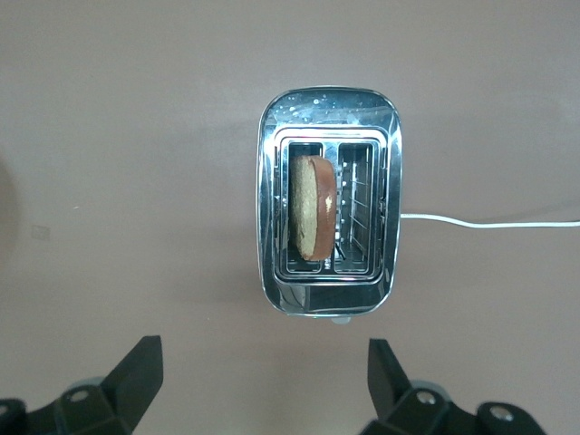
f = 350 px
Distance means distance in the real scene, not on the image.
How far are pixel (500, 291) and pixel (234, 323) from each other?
44.8 centimeters
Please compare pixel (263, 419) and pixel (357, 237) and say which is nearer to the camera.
pixel (357, 237)
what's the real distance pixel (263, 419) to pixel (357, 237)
40.0 centimeters
